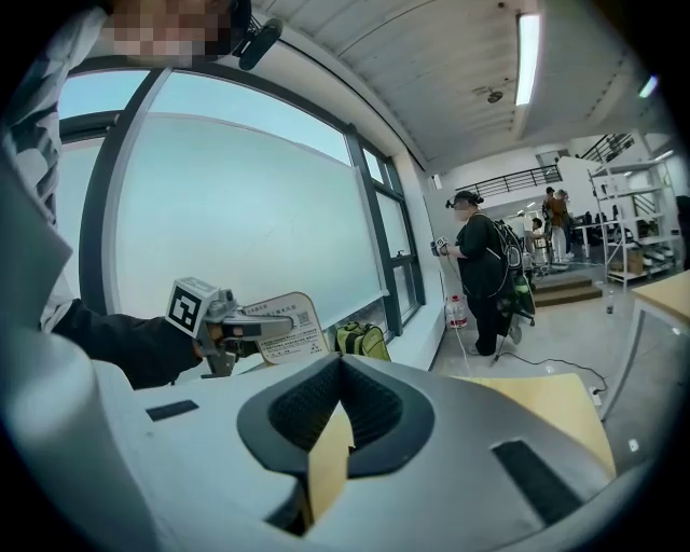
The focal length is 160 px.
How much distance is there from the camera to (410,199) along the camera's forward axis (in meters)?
1.971

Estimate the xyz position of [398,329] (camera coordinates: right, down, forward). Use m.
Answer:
(0.515, 0.493, 1.384)

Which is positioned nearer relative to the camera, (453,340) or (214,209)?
(214,209)

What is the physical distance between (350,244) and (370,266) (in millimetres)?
276

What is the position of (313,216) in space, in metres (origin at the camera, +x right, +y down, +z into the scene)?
(-0.172, -0.359, 0.957)

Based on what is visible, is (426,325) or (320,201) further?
(426,325)

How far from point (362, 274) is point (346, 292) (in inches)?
9.52

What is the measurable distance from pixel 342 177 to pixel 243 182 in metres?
0.828

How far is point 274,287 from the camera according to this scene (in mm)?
731

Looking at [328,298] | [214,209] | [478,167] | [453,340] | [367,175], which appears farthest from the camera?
[478,167]

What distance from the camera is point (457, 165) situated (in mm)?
2288

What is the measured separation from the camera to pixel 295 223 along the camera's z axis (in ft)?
2.826

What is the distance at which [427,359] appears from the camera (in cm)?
118.4

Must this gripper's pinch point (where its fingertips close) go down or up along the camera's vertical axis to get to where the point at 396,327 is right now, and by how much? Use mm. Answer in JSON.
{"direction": "down", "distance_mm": 423}

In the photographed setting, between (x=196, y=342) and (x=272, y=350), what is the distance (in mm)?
116

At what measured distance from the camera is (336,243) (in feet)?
3.543

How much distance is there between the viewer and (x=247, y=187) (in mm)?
675

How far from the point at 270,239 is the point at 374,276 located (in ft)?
2.958

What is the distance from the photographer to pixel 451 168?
2399 millimetres

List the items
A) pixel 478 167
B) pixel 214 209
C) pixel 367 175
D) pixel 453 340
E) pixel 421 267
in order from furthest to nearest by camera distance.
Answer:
pixel 478 167
pixel 421 267
pixel 453 340
pixel 367 175
pixel 214 209

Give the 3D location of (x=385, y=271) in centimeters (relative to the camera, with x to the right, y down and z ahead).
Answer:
(38.4, -3.2, 138.9)

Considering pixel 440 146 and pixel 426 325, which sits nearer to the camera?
pixel 426 325

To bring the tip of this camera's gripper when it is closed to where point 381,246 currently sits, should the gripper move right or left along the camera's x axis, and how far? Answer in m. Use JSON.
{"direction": "right", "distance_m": 0.354}

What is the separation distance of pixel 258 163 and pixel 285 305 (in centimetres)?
88.2

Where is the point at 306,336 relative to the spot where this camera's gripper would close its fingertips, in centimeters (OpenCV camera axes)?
(-4.8, 4.6, 13.9)

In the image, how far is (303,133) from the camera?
3.334 ft

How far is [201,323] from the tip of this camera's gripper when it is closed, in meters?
0.201
